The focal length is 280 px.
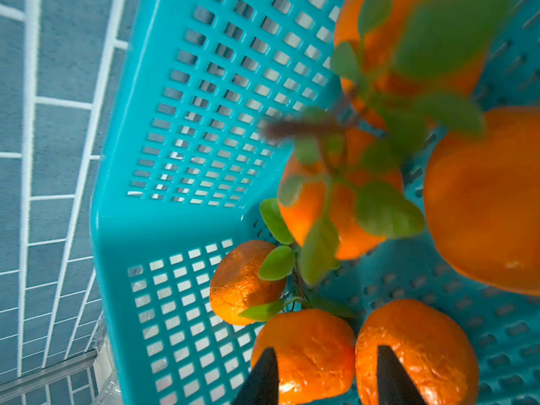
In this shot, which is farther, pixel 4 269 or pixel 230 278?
pixel 4 269

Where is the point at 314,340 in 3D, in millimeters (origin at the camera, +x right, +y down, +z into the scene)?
(26, 72, 157)

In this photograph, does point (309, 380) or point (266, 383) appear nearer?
point (266, 383)

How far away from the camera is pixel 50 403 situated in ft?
2.711

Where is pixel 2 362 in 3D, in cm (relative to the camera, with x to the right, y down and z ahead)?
(-52.5, 29.7, 67.9)

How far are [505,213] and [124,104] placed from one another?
0.602 feet

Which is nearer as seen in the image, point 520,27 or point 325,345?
point 520,27

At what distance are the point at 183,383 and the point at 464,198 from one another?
203 mm

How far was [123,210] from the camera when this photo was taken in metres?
0.232

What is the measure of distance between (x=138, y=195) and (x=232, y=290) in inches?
3.87

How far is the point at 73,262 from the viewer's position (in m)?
0.486

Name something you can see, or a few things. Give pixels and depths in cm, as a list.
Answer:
- teal basket (174, 66): 15.5 cm

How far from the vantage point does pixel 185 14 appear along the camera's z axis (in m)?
0.137

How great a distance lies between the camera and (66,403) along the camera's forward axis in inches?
32.91

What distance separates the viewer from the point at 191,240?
257mm

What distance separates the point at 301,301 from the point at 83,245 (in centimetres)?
39.6

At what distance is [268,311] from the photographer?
186 mm

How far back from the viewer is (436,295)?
0.453 feet
